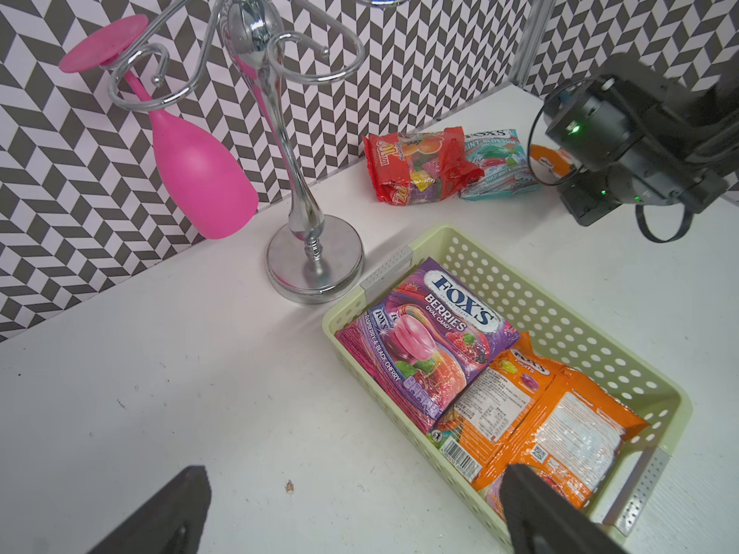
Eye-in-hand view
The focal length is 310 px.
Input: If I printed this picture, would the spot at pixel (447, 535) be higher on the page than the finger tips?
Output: no
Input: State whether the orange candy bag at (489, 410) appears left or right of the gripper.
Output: right
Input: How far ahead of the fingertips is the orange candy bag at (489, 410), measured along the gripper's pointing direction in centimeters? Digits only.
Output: 16.1
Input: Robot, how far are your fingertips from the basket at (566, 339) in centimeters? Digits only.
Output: 35.2
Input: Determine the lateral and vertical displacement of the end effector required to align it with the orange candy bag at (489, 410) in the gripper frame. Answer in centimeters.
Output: 14.5 to the right / 14.0 down
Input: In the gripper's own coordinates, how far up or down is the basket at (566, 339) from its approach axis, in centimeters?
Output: 10.5 down
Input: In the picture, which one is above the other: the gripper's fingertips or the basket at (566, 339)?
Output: the basket at (566, 339)
